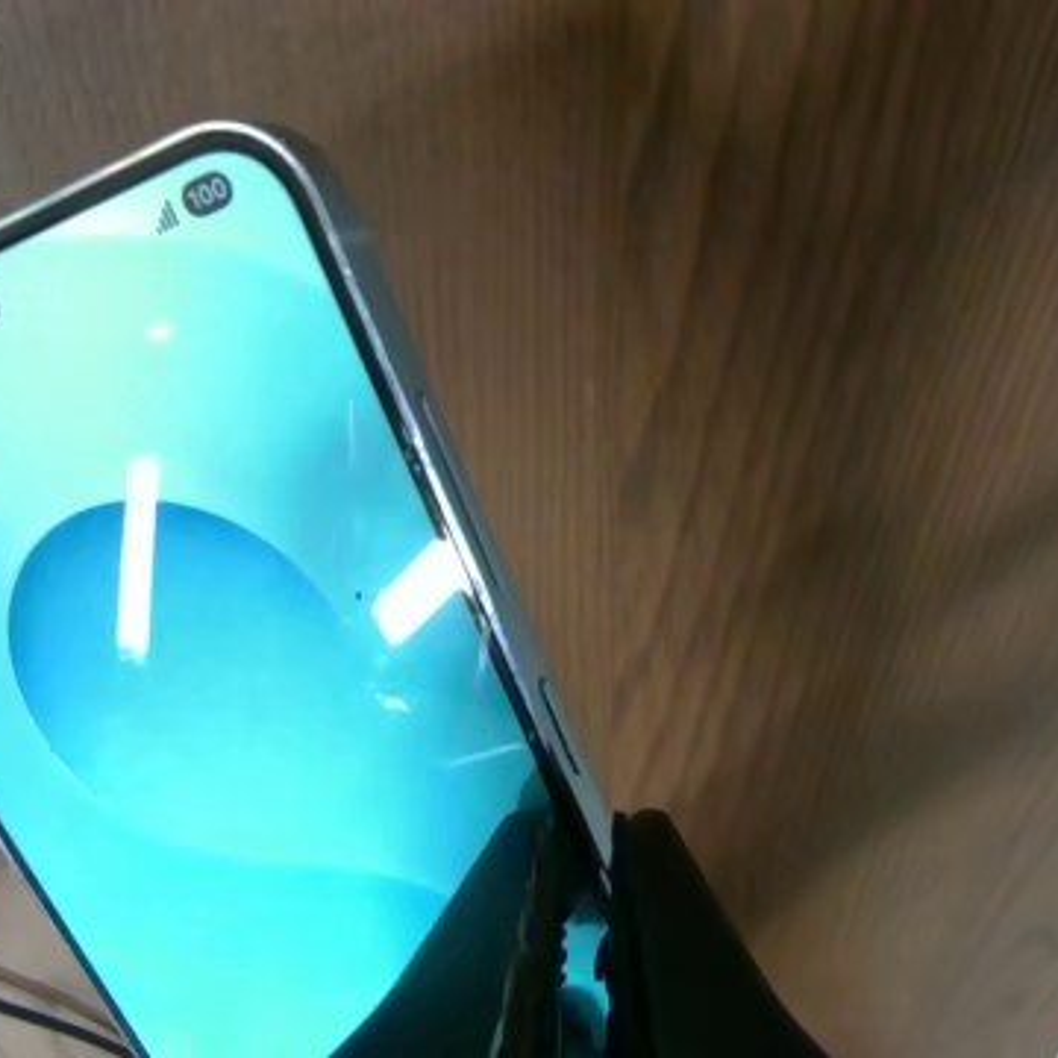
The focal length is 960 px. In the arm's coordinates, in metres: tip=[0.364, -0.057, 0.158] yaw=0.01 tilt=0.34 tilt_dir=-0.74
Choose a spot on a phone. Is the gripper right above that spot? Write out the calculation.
Phone: at (101, 442)
Where the gripper would land: (390, 230)
Error right in the image ≈ -0.036 m
Error up in the image ≈ 0.038 m (measured in the arm's xy plane; from this camera angle, the point appears below the landing spot)
Image right, in the arm's axes = (cos(yaw), sin(yaw)) = (cos(0.01), sin(0.01)) = (1.000, 0.010)
Image up, in the arm's axes = (-sin(yaw), cos(yaw)) = (-0.010, 1.000)
Move = error right × image right + error up × image up = -0.036 × (1.000, 0.010) + 0.038 × (-0.010, 1.000) = (-0.036, 0.038) m
Target = tip + move = (0.364, -0.057) + (-0.036, 0.038) = (0.328, -0.019) m
Distance to move = √((-0.036)² + 0.038²) = 0.052 m
Lined up (within 0.02 m)? 0.052 ≥ 0.02, so no
